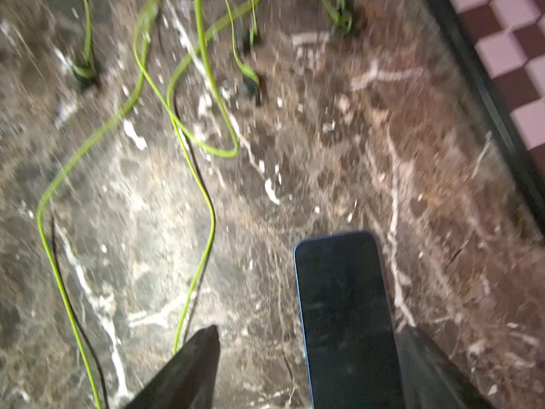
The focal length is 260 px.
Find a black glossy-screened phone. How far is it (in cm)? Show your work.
Position in the image: (346, 319)
Endpoints: (304, 335), (392, 323)
Apparent span = √((392 - 304)² + (335 - 323)²) = 89 px
Real span ≈ 7.1 cm
Depth = focal length · real span / apparent span = 260 · 7.1 / 89 = 20.7 cm
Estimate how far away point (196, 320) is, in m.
0.21
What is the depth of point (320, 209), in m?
0.23
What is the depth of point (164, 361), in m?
0.21
